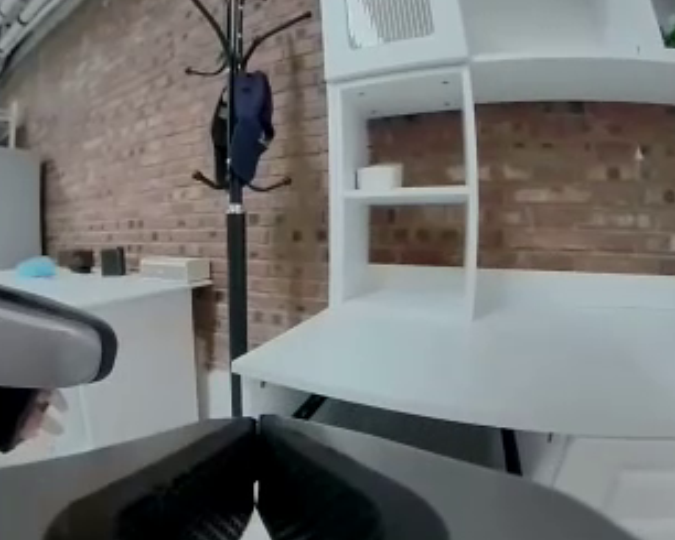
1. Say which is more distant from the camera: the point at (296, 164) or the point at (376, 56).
The point at (296, 164).
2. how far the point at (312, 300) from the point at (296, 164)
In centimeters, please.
Somewhere around 45.7 centimeters.
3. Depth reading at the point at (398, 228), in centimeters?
Estimated at 98.5 centimeters.
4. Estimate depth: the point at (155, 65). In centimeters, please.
124.3 centimeters or so.
